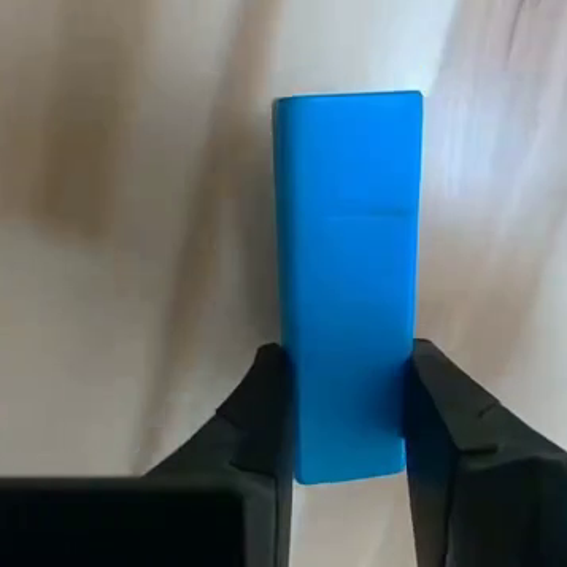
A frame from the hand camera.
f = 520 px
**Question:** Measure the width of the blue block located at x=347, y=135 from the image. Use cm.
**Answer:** ~2.4 cm

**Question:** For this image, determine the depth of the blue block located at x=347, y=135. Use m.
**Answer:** ~0.083 m

